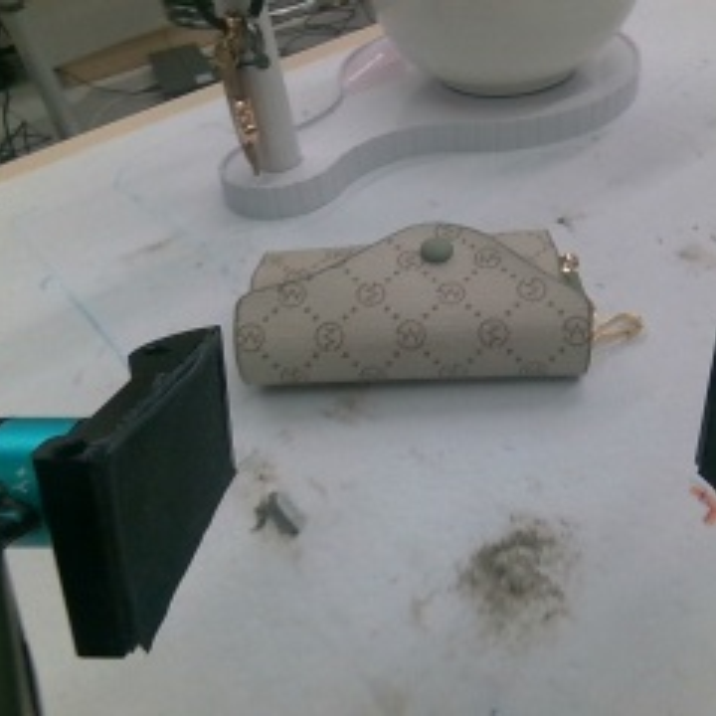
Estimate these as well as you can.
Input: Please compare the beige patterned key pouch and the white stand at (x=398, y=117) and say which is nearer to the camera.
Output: That would be the beige patterned key pouch.
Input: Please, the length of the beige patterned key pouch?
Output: Approximately 0.106 m.
